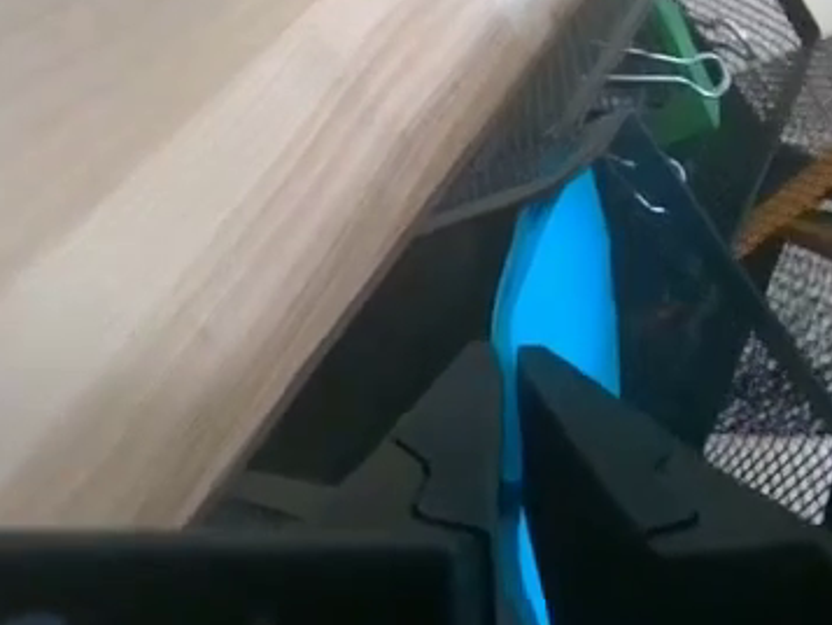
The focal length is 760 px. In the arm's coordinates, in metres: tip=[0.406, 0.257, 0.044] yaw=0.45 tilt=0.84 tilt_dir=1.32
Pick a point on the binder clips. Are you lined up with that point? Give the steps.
Binder clips: at (679, 75)
Spot straight below the gripper: (333, 417)
Gap right in the picture ≈ 0.085 m
Gap up in the picture ≈ 0.090 m
Picture right, in the arm's axes = (cos(yaw), sin(yaw)) = (cos(0.45), sin(0.45)) = (0.900, 0.435)
Picture up, in the arm's axes = (-sin(yaw), cos(yaw)) = (-0.435, 0.900)
Move = gap right × picture right + gap up × picture up = 0.085 × (0.900, 0.435) + 0.090 × (-0.435, 0.900) = (0.037, 0.118) m
Goal = tip + move = (0.406, 0.257) + (0.037, 0.118) = (0.443, 0.375) m
Length of the move = √(0.037² + 0.118²) = 0.124 m
Lined up (within 0.02 m)? 0.124 ≥ 0.02, so no
